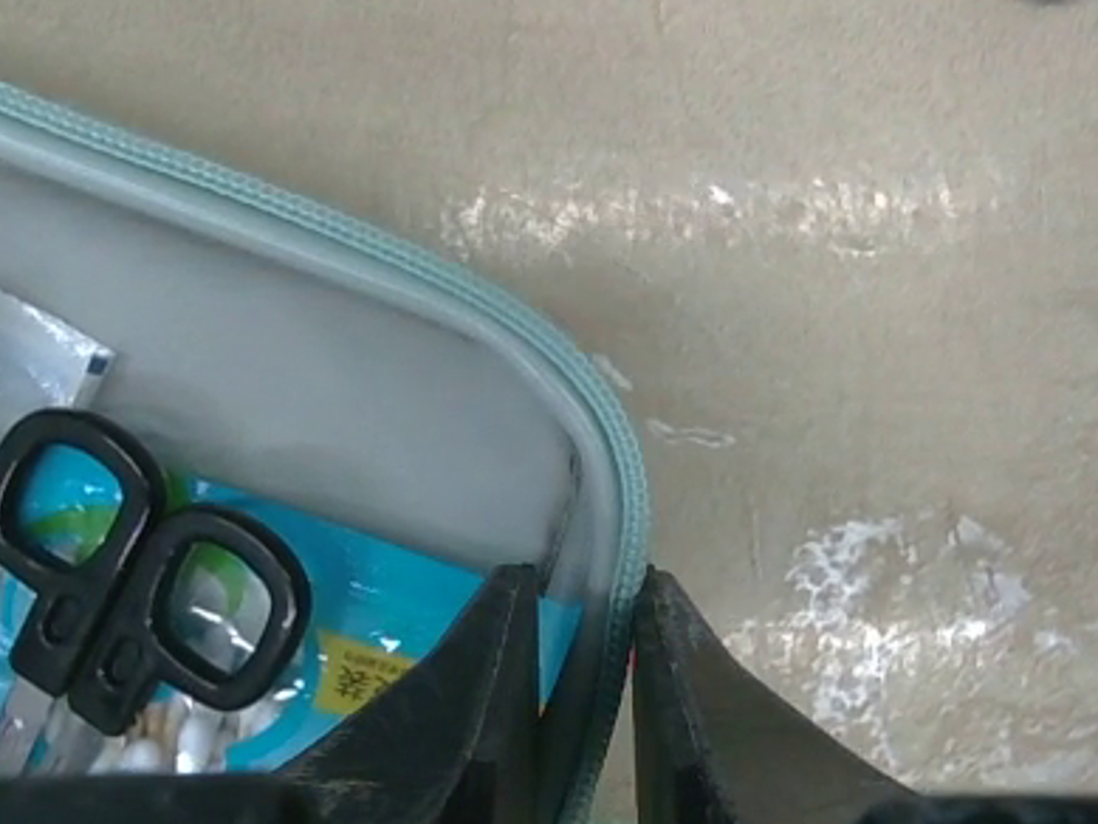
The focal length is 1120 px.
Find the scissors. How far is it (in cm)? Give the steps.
Location: (97, 647)
Edges: (33, 592), (309, 589)
Size in pixels = sqrt((309 - 33)**2 + (592 - 589)**2) = 276 px
Real size ~ 4.6 cm
Distance = focal length * real size / size in pixels = 1120 * 4.6 / 276 = 18.7 cm
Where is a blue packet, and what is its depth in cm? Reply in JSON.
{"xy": [390, 599], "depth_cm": 19.1}
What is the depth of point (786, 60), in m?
0.205
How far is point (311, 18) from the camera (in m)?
0.201
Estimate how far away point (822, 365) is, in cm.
21.3
